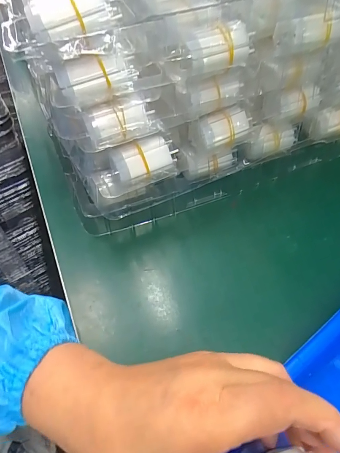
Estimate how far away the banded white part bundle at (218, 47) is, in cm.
27.2
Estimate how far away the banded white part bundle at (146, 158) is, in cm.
30.1
